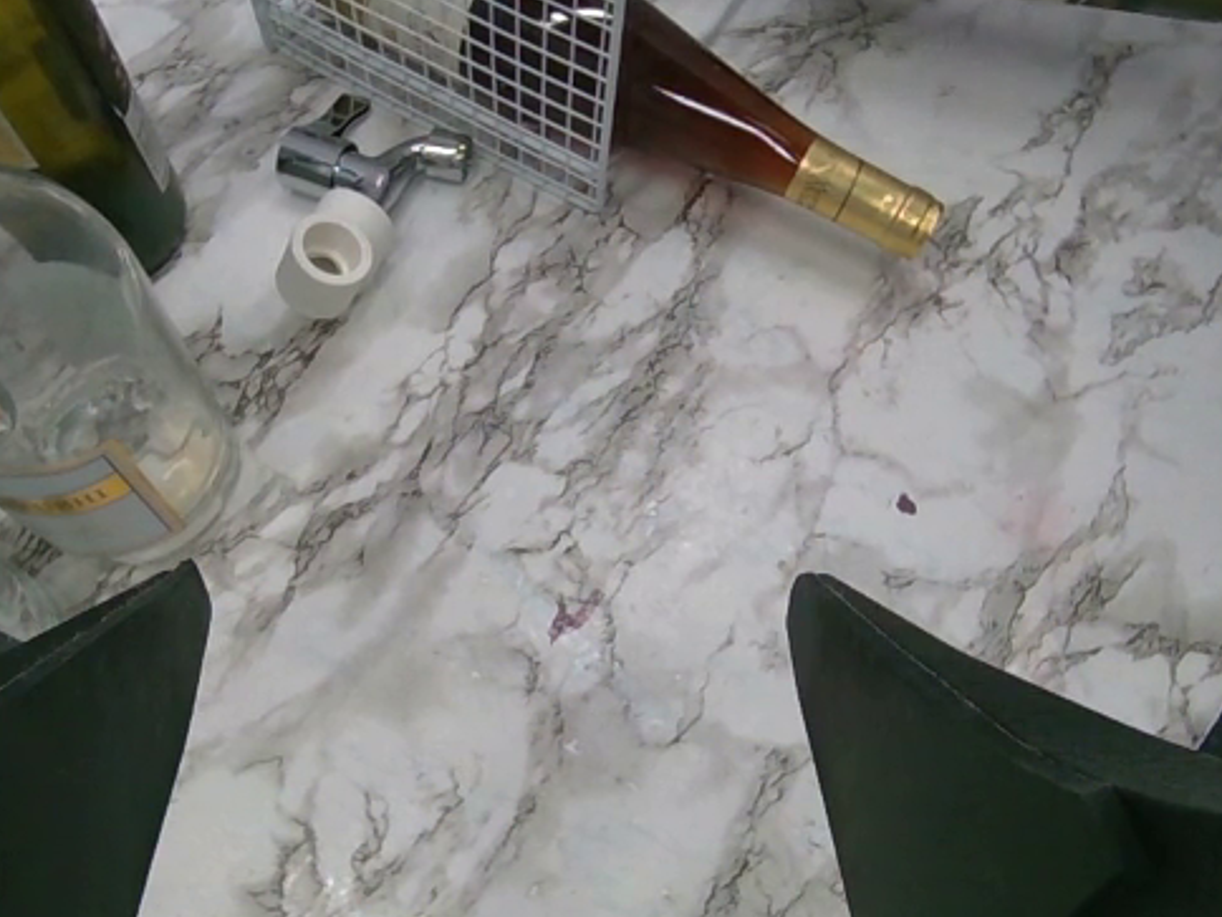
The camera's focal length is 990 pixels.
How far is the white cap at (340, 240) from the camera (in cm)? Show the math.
Physical span ≈ 5.8 cm
Opposite edges: (293, 308), (370, 199)
Span in the image = sqrt((370 - 293)^2 + (308 - 199)^2) = 133 px
Depth = focal length * physical span / span in the image = 990 * 5.8 / 133 = 43.2 cm
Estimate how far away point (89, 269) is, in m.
0.294
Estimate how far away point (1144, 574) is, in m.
0.401
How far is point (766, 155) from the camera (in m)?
0.429
